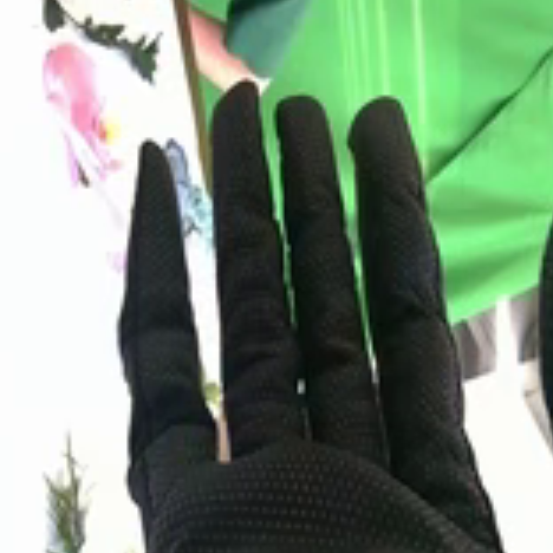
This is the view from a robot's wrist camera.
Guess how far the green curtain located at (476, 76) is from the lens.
about 154.4 cm
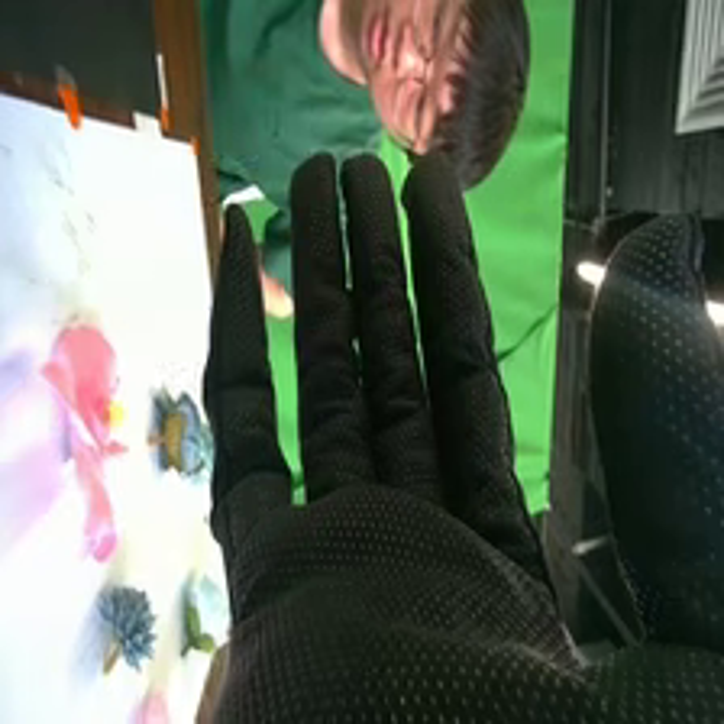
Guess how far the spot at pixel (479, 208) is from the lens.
about 161.4 cm
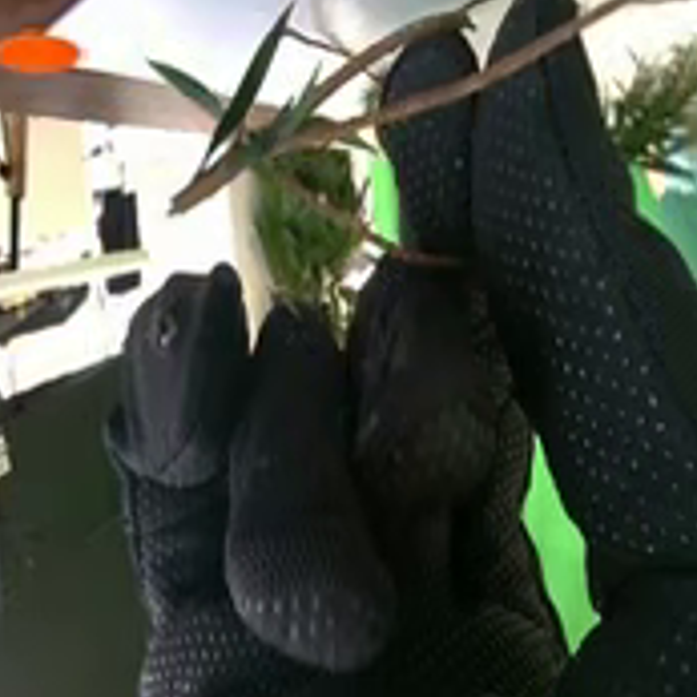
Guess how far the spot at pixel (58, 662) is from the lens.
about 66.5 cm
